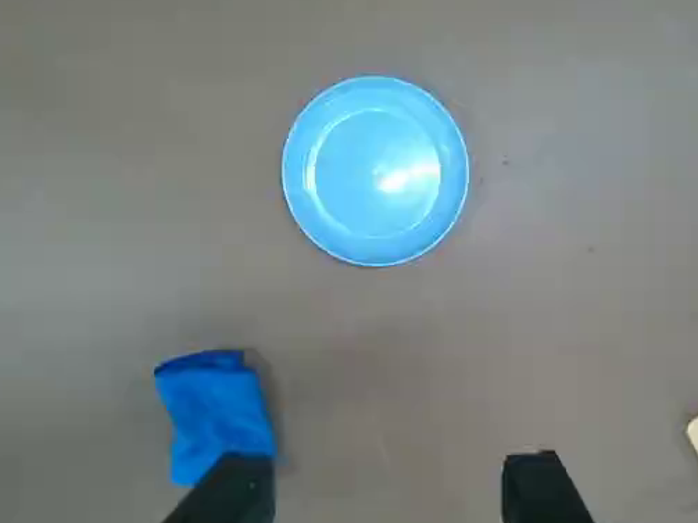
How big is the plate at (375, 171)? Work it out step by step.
True size ~ 19.8 cm
Edges: (376, 76), (376, 265)
Apparent size = 265 - 76 = 189 px
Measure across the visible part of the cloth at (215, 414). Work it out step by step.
True size ~ 10.4 cm
Edges: (171, 424), (265, 405)
Apparent size = sqrt((265 - 171)**2 + (424 - 405)**2) = 96 px
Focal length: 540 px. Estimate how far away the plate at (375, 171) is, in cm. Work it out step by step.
Depth = focal length * true size / apparent size = 540 * 19.8 / 189 = 56.6 cm
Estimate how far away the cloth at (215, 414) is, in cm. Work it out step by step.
Depth = focal length * true size / apparent size = 540 * 10.4 / 96 = 58.5 cm
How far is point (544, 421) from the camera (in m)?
0.636
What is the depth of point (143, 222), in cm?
59.3
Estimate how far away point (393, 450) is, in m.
0.637
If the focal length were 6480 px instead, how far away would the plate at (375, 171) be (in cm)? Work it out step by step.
Depth = focal length * true size / apparent size = 6480 * 19.8 / 189 = 678.9 cm
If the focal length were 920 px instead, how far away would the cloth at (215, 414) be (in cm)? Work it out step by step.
Depth = focal length * true size / apparent size = 920 * 10.4 / 96 = 99.7 cm
